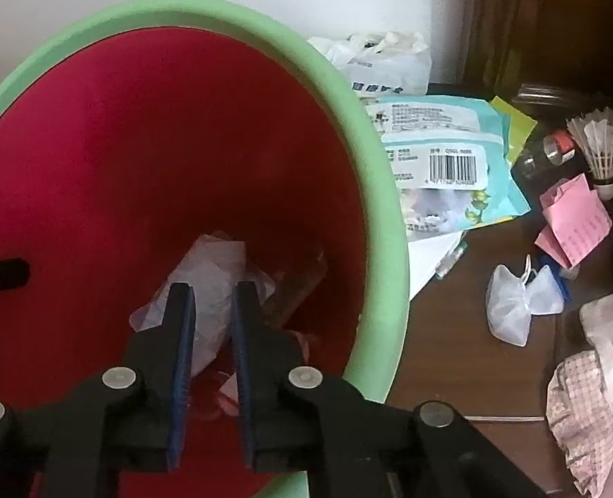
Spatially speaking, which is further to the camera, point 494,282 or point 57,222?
point 494,282

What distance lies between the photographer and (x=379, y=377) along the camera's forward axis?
0.110 meters

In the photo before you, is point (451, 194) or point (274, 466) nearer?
point (274, 466)

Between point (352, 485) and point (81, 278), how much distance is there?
0.756ft

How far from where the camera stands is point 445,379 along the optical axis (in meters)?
0.340

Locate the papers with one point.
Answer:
(209, 269)

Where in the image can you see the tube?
[299,282]

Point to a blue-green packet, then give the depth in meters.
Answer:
[445, 165], 0.322 meters

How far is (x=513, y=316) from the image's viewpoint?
32.6cm

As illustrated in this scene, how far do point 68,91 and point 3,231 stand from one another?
3.52 inches

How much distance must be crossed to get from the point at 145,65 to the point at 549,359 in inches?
15.11

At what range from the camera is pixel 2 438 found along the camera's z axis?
2.22 inches

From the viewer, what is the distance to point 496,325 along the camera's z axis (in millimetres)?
332

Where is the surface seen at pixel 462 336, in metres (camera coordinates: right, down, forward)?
(0.137, 0.078, 0.351)

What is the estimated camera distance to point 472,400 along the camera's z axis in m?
0.331

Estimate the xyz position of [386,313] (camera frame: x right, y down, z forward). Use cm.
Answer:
(2.2, 1.8, 11.5)

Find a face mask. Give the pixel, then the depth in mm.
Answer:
(524,293), 332 mm

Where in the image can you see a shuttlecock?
[600,144]

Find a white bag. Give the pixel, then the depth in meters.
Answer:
(382, 54), 0.349 meters

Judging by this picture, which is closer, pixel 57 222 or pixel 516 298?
pixel 57 222

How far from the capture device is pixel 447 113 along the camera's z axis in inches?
13.39

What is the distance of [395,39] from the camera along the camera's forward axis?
1.200 feet

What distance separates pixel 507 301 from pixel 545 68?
0.725ft
